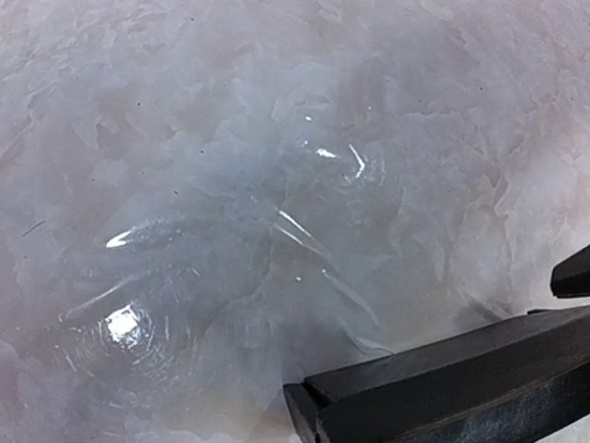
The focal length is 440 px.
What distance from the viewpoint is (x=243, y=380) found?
178mm

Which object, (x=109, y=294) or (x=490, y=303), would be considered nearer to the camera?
(x=109, y=294)

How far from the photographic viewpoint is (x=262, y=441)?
0.563ft

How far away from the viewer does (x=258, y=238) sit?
19.7 centimetres

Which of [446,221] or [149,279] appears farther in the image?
[446,221]

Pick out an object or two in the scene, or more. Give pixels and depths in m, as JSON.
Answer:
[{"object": "box", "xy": [486, 379], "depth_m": 0.096}]

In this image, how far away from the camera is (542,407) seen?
10.7 cm

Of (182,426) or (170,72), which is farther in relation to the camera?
(170,72)

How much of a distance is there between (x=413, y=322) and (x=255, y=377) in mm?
78

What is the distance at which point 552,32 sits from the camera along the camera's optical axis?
290mm

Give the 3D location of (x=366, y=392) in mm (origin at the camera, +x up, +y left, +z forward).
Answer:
(-47, -19, 113)

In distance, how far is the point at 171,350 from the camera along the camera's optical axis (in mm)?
176

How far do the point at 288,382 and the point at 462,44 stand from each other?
0.233 metres

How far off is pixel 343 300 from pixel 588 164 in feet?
0.675

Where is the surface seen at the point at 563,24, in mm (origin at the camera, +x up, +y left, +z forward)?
(173, -225, 299)

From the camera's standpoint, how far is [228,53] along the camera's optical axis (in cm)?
22.2

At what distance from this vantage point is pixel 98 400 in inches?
6.43

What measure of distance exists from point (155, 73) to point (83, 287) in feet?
0.365
